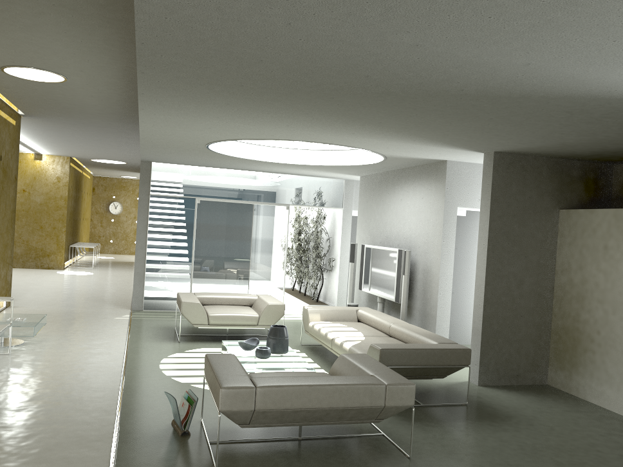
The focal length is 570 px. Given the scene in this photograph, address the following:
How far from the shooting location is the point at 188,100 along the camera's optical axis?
4818 mm

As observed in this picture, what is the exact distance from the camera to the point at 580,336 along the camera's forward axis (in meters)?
6.37

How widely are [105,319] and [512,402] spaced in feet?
20.8

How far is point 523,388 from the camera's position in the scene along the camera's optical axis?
21.6 ft

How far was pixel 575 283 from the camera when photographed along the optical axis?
256 inches

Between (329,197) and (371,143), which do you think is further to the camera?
(329,197)

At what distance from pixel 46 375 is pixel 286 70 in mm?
4196

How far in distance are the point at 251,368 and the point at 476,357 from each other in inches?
104

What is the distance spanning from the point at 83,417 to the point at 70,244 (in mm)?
14314

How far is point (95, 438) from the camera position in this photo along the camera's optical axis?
4.31 meters

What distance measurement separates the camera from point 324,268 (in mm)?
12083

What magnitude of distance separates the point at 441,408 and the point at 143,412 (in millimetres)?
2823

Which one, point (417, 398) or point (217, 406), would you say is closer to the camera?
point (217, 406)

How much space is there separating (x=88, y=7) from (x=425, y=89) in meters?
2.69

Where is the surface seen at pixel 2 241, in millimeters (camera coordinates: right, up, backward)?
(-4921, -128, -9070)

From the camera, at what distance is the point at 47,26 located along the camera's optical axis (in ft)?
16.3

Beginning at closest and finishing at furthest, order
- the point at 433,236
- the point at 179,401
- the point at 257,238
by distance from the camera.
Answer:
the point at 179,401 < the point at 433,236 < the point at 257,238

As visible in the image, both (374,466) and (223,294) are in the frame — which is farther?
(223,294)

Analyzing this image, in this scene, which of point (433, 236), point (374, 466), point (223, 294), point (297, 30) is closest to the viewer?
point (297, 30)

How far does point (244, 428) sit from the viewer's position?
472 centimetres

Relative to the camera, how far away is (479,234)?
671cm

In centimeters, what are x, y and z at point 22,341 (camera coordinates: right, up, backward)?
(-369, -138, -728)

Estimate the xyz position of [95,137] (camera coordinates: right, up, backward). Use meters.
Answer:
(-4.58, 2.03, -12.11)
